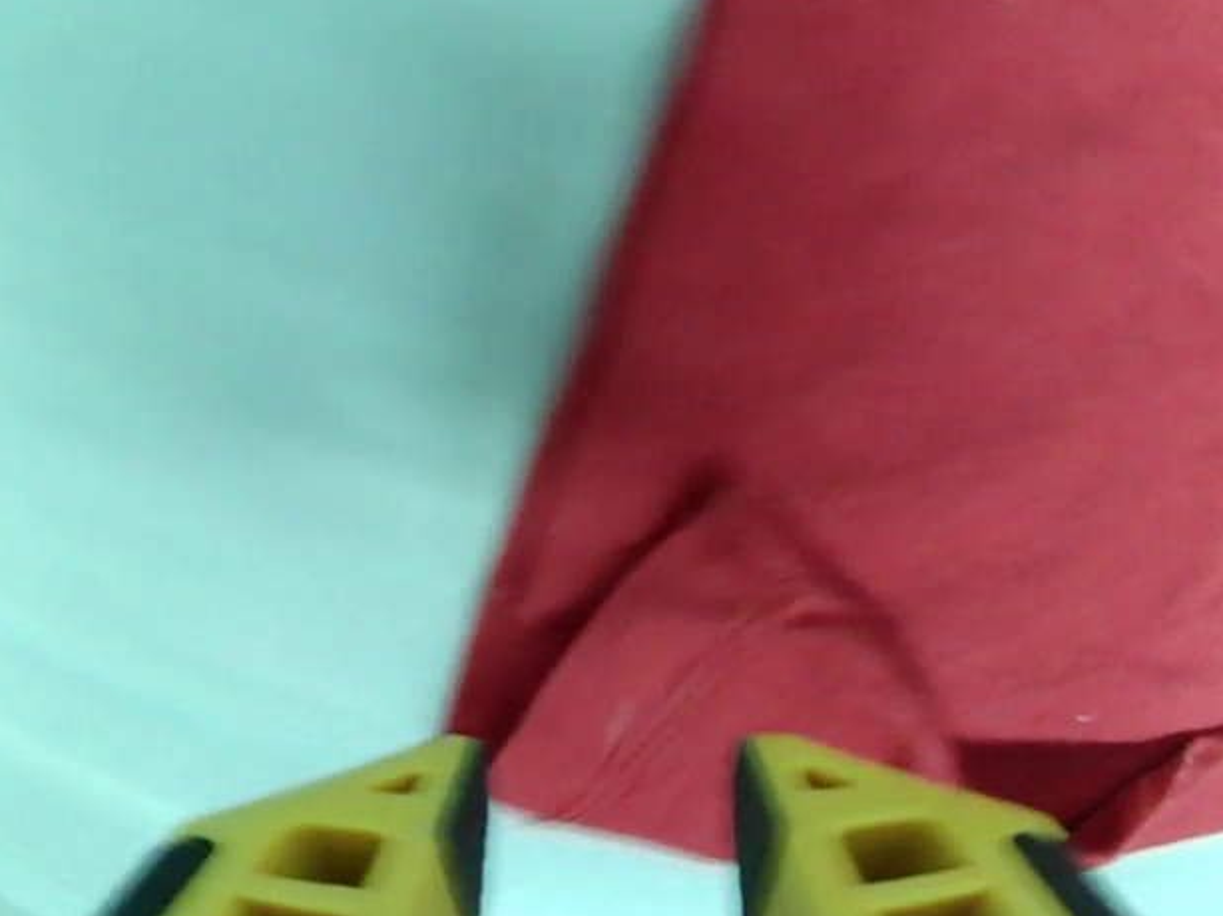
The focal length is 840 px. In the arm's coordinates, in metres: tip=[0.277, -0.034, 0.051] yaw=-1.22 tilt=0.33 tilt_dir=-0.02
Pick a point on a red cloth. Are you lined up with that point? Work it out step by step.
Red cloth: pixel (945, 460)
Going straight down, the gripper lands at: (553, 624)
Offset right in the image ~ 0.071 m
Offset up in the image ~ 0.026 m
Image right, in the arm's axes = (cos(yaw), sin(yaw)) = (cos(-1.22), sin(-1.22)) = (0.344, -0.939)
Image up, in the arm's axes = (-sin(yaw), cos(yaw)) = (0.939, 0.344)
Move = offset right * image right + offset up * image up = 0.071 * (0.344, -0.939) + 0.026 * (0.939, 0.344) = (0.049, -0.058) m
Target = tip + move = (0.277, -0.034) + (0.049, -0.058) = (0.326, -0.092) m
Distance to move = sqrt(0.049**2 + (-0.058)**2) = 0.076 m
Lined up (within 0.02 m)? 0.076 >= 0.02, so no
